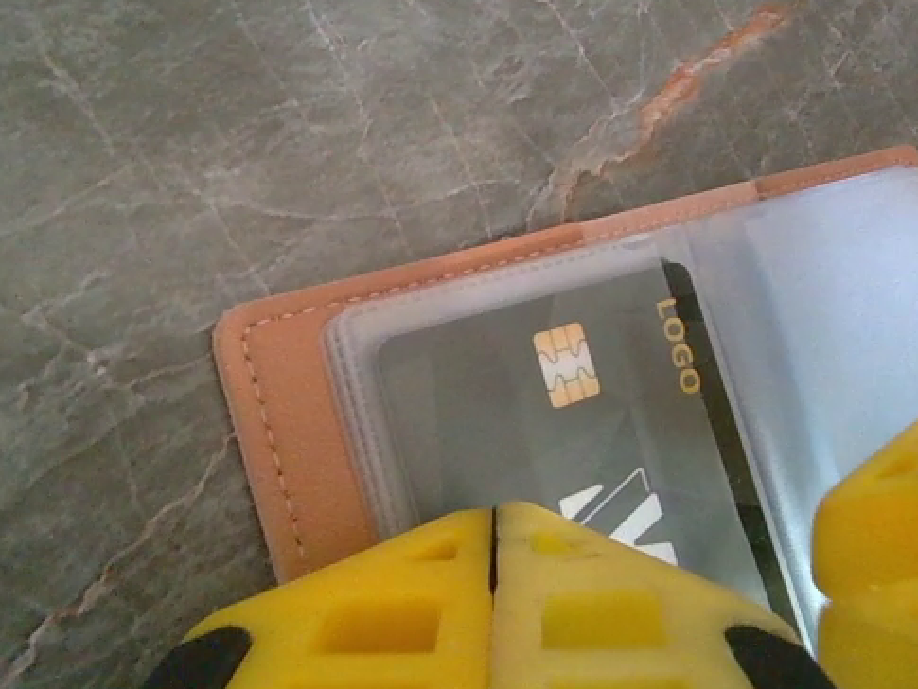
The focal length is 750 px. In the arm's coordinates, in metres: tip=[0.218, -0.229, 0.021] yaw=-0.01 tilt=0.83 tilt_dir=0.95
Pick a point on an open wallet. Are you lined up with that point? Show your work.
Open wallet: pixel (273, 404)
Going straight down, the gripper lands at: (453, 535)
Gap right in the image ~ -0.026 m
Gap up in the image ~ 0.018 m
Image right, in the arm's axes = (cos(yaw), sin(yaw)) = (cos(-0.01), sin(-0.01)) = (1.000, -0.010)
Image up, in the arm's axes = (-sin(yaw), cos(yaw)) = (0.010, 1.000)
Move = gap right * image right + gap up * image up = -0.026 * (1.000, -0.010) + 0.018 * (0.010, 1.000) = (-0.026, 0.018) m
Target = tip + move = (0.218, -0.229) + (-0.026, 0.018) = (0.192, -0.211) m
Distance to move = sqrt((-0.026)**2 + 0.018**2) = 0.032 m
Lined up (within 0.02 m)? 0.032 >= 0.02, so no
